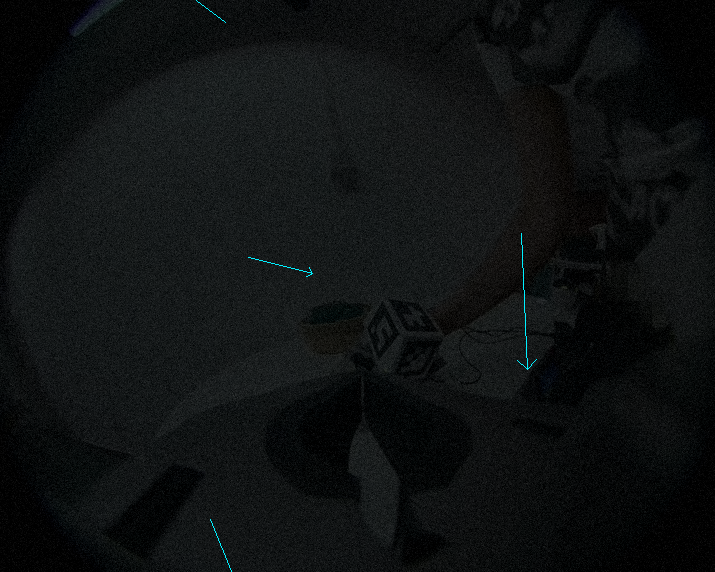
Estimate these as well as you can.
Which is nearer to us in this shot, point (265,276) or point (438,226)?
point (265,276)
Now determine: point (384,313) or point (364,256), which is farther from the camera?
point (364,256)
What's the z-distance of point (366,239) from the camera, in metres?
0.65
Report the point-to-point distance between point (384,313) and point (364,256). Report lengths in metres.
0.48
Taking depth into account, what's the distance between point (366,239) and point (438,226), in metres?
0.39
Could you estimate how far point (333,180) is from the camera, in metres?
0.57
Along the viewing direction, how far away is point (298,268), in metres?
0.58
